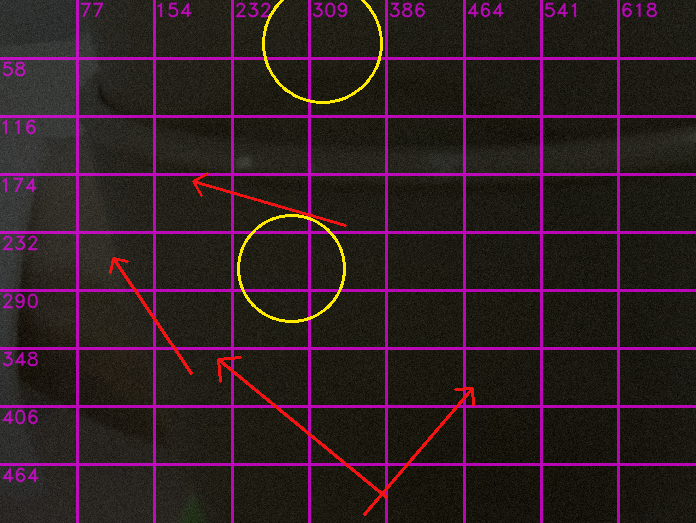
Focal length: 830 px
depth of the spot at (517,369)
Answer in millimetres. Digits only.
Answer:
65
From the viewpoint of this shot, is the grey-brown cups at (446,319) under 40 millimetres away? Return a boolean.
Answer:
False
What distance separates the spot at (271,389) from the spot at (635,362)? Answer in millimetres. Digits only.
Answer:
31
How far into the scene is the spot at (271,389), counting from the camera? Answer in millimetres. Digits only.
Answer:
72
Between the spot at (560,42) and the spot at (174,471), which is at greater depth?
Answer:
spot at (174,471)
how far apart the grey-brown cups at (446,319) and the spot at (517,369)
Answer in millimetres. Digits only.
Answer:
8
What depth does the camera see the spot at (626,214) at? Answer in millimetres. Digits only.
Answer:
60
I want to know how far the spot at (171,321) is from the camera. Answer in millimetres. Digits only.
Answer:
76
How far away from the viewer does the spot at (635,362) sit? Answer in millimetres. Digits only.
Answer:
67
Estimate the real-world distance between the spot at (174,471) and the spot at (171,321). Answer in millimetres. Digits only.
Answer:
410
